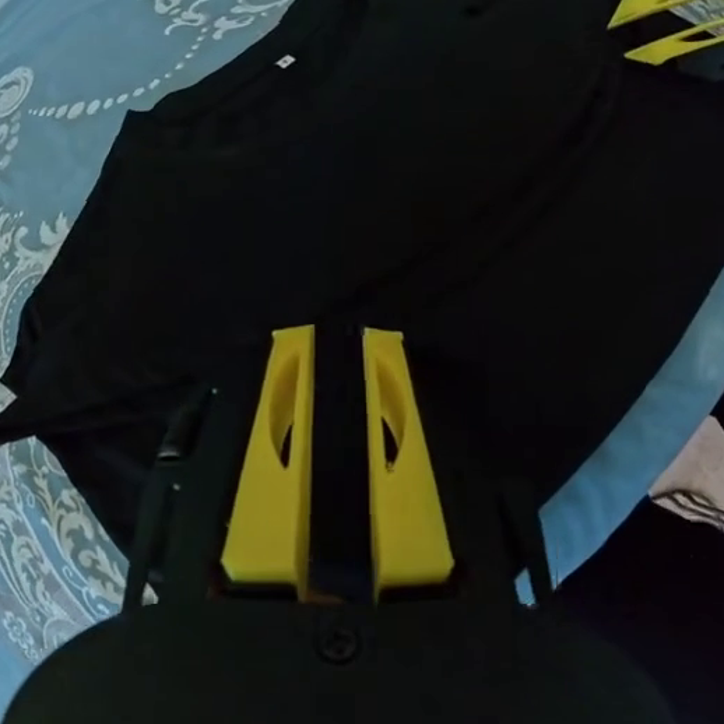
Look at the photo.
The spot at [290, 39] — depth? 29.2 cm
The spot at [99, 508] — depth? 24.7 cm
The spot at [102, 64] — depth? 31.1 cm
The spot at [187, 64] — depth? 30.3 cm
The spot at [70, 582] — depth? 25.8 cm
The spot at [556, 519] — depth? 24.1 cm
